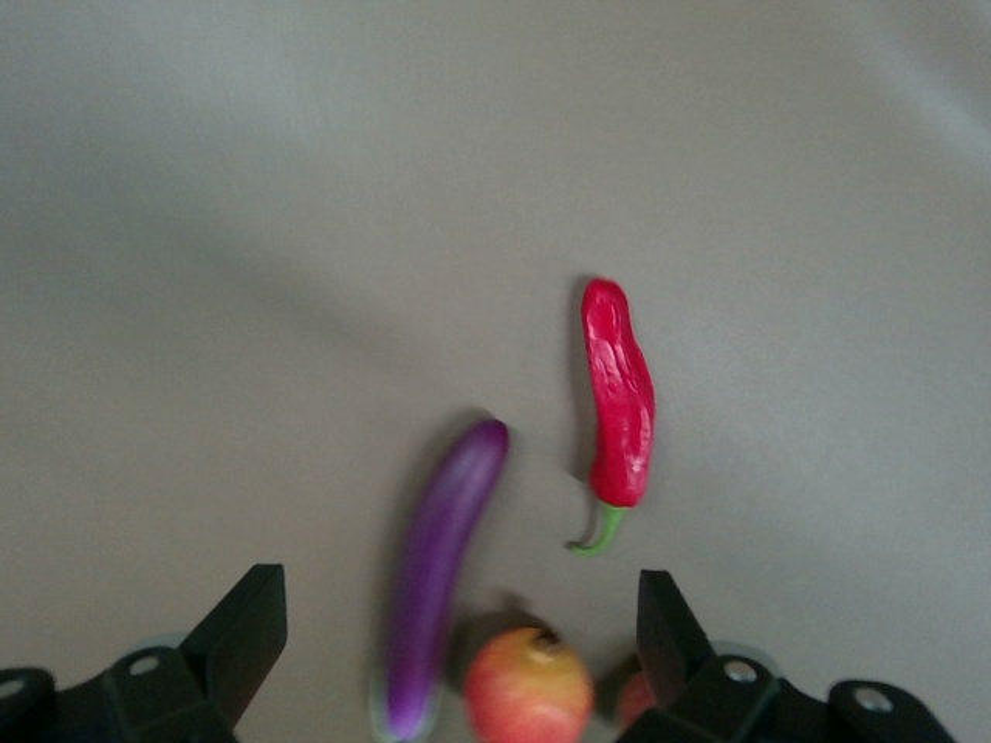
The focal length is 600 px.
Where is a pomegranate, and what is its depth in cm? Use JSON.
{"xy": [528, 684], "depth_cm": 35.7}
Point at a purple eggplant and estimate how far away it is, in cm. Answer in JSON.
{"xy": [456, 496], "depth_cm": 34.6}
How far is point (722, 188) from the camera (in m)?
0.358
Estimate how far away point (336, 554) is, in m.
0.390
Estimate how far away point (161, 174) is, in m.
0.346
